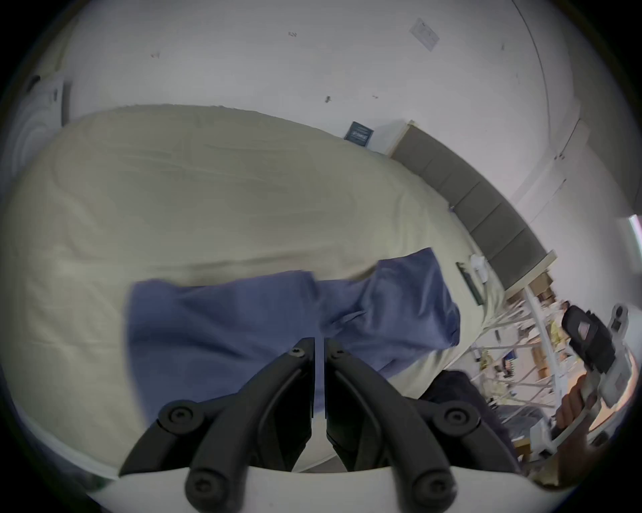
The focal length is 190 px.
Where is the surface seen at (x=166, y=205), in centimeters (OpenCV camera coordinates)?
(-23.2, -7.8, 21.7)

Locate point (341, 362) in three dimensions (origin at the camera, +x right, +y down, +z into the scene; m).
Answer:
(0.009, 0.048, 0.078)

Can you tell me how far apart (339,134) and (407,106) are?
1.773ft

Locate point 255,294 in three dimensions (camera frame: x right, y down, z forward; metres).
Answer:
(-0.071, 0.040, 0.195)

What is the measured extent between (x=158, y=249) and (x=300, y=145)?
0.584m

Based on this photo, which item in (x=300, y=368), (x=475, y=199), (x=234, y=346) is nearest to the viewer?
(x=300, y=368)

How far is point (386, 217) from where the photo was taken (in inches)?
19.16

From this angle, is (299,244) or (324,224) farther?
(324,224)

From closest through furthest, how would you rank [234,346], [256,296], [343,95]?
[234,346] < [256,296] < [343,95]

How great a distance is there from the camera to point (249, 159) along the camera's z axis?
1.270ft

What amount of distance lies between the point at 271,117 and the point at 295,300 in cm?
100.3

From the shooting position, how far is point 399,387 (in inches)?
7.96

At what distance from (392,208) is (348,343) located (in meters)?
0.467

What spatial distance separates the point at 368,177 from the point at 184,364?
0.717m

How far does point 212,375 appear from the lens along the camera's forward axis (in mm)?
132

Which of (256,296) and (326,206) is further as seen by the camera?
(326,206)

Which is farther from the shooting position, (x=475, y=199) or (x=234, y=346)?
(x=475, y=199)

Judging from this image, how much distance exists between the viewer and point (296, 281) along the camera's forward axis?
22.3 cm

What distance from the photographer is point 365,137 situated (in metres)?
1.081

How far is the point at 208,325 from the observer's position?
15.6cm

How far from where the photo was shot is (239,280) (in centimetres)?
19.7

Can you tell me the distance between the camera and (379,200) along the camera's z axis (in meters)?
0.547

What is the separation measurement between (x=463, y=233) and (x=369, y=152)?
2.378ft
